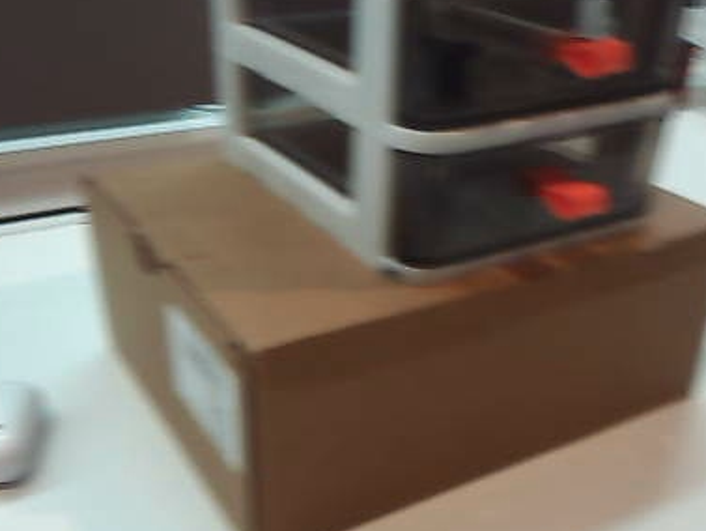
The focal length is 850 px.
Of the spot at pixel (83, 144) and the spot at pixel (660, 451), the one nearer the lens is the spot at pixel (660, 451).
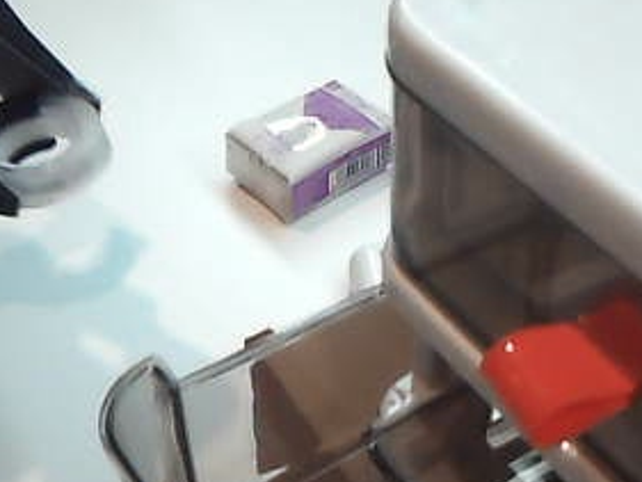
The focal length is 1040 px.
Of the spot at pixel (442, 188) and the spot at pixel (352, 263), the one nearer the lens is the spot at pixel (442, 188).
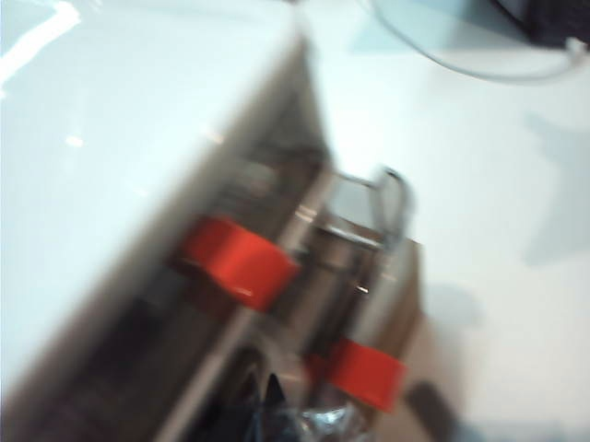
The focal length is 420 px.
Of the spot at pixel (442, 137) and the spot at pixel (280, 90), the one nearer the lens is the spot at pixel (280, 90).
